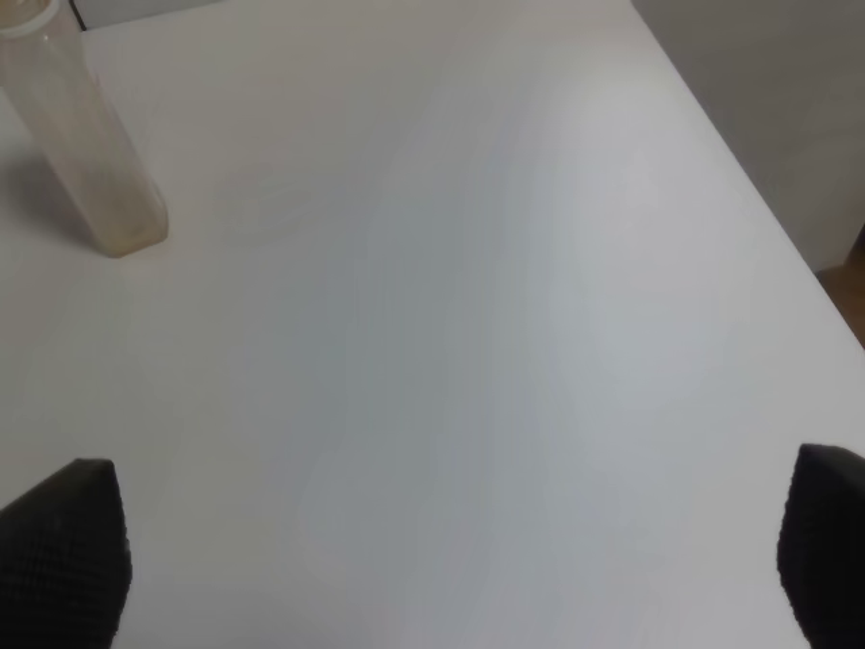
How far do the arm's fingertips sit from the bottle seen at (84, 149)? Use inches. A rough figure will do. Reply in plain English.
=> That's about 15 inches.
